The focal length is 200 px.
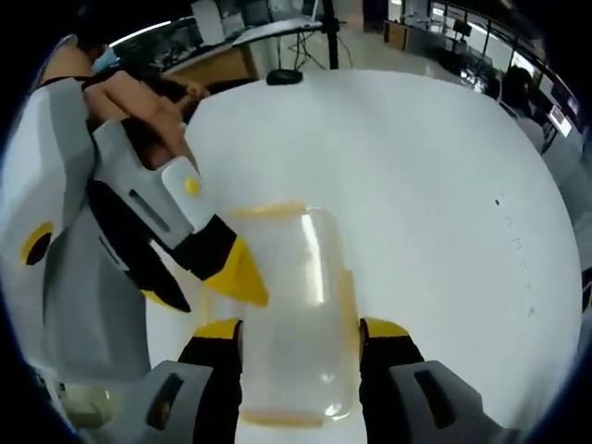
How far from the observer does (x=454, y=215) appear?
0.211 metres

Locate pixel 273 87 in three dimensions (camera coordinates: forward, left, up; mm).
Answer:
(408, 65, 358)

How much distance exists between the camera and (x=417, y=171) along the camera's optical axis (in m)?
0.248

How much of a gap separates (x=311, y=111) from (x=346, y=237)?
264 millimetres

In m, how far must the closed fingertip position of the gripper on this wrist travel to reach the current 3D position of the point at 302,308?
0.072

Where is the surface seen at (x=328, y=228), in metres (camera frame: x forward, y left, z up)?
(0.227, -0.035, -0.002)

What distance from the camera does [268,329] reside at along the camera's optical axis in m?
0.186

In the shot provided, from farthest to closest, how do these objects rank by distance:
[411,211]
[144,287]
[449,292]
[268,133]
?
[268,133] → [411,211] → [449,292] → [144,287]

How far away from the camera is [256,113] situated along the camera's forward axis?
35.4cm

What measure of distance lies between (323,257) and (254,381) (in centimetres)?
16.3

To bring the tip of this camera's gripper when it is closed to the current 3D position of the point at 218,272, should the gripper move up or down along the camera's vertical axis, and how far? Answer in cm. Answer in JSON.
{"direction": "up", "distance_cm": 3.5}

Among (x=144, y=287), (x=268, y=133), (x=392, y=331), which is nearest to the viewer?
(x=392, y=331)

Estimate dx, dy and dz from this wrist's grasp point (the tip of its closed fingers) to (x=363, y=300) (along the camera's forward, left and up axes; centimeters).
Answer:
(6.0, -5.6, -2.2)

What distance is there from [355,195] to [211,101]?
0.487 m

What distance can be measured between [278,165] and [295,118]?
12.4 centimetres

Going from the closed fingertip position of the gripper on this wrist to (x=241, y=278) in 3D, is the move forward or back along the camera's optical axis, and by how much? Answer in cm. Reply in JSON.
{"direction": "back", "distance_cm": 4.2}

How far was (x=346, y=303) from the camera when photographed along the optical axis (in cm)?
18.9

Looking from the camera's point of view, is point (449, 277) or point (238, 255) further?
point (449, 277)

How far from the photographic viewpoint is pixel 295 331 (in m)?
0.183

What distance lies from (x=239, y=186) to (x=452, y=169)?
348 millimetres

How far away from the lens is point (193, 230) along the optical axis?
0.068 metres

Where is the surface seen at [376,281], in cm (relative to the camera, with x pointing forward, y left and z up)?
(19.4, -8.3, -5.9)

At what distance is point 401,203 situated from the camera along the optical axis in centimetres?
22.9

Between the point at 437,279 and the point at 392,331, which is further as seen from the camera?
the point at 437,279

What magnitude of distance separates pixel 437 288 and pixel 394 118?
1.018 feet

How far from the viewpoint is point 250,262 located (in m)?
0.089

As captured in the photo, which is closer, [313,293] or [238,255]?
[238,255]
